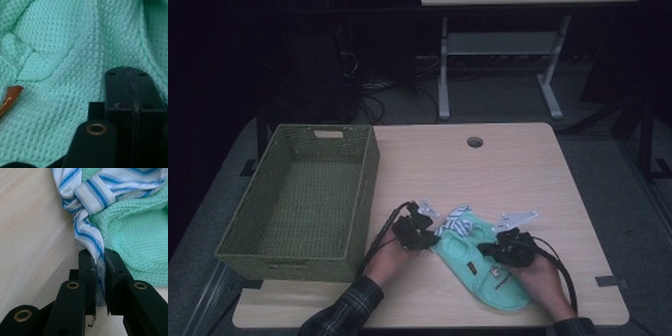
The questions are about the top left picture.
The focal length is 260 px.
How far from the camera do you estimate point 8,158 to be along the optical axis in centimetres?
9.0

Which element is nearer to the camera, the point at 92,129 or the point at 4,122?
the point at 92,129

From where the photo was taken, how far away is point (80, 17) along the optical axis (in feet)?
0.37

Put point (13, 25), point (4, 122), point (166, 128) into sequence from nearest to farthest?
point (166, 128), point (4, 122), point (13, 25)

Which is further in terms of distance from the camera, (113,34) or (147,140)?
(113,34)

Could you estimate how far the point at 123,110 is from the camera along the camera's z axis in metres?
0.07

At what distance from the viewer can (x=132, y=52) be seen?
0.10 meters

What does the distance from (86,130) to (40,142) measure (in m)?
0.03

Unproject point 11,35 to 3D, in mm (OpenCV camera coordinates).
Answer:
(-32, -21, 113)

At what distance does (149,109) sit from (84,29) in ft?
0.15

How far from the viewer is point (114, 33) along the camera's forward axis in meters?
0.10

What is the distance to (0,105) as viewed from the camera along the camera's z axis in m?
0.10

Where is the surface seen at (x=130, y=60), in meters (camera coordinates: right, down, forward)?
(0.018, -0.009, 0.097)

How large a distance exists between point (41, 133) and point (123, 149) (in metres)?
0.03

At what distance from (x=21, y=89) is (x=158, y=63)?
52 mm

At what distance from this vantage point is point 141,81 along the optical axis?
0.278ft

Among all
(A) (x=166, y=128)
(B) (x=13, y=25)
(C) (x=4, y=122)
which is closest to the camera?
(A) (x=166, y=128)

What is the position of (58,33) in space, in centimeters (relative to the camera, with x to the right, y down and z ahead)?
(-1.1, -2.2, 11.0)

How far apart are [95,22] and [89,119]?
41mm

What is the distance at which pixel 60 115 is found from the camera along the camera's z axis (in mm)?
93

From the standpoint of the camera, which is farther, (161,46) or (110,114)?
(161,46)

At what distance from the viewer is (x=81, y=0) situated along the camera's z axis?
0.385 feet
